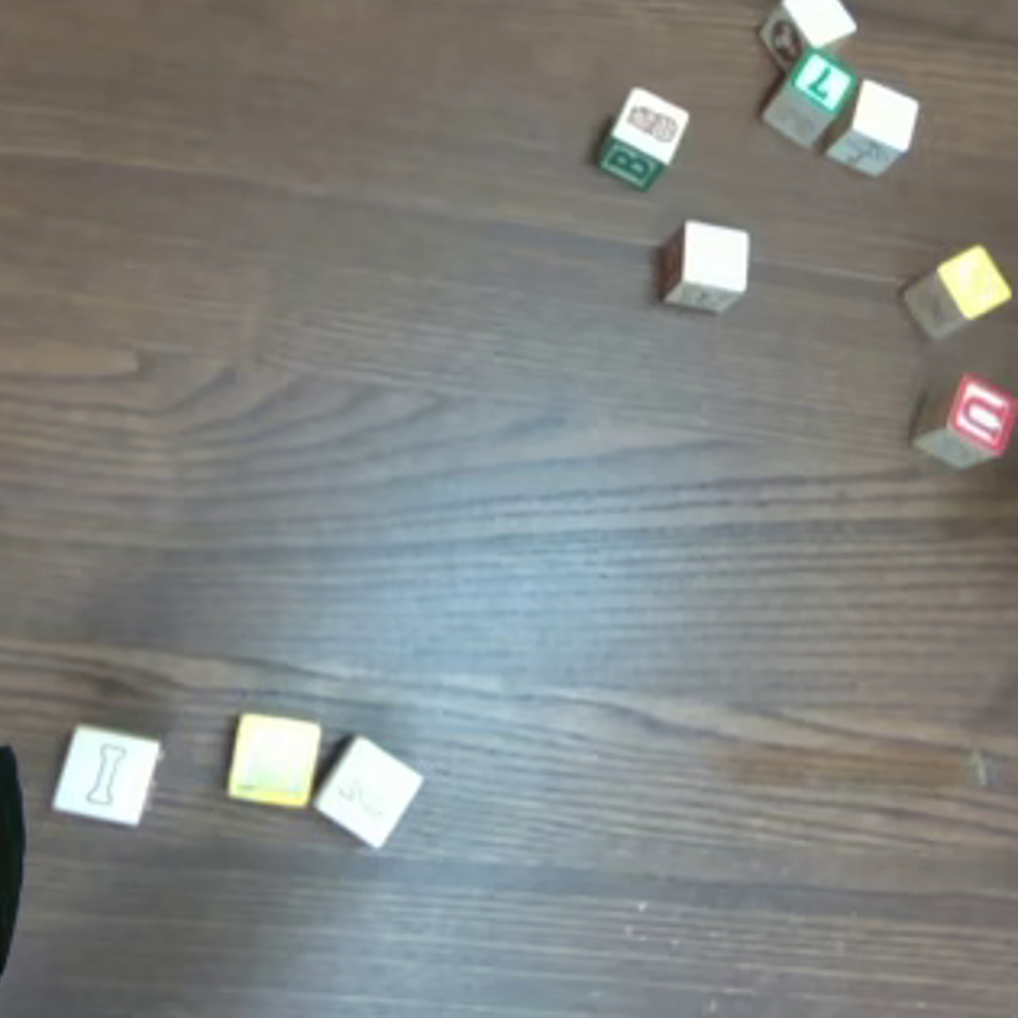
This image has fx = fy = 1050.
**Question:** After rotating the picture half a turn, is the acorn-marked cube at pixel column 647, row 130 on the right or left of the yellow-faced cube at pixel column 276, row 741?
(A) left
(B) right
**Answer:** (A) left

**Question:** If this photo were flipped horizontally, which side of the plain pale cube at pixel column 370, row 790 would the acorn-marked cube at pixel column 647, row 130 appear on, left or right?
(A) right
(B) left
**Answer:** (B) left

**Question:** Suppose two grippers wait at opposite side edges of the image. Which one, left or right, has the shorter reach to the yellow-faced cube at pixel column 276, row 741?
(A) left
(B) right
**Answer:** (A) left

